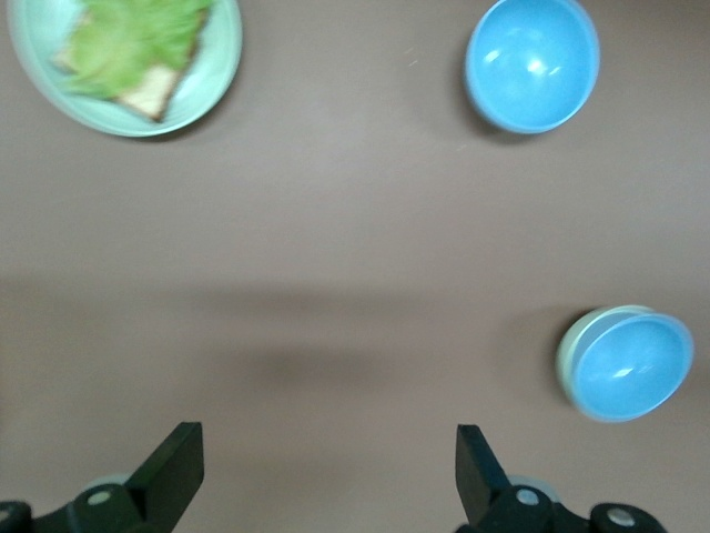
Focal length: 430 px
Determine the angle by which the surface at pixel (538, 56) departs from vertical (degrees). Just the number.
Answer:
72
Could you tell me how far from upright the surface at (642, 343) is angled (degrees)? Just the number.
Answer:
52
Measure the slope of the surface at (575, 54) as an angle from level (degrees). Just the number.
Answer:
51
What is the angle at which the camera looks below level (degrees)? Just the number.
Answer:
80
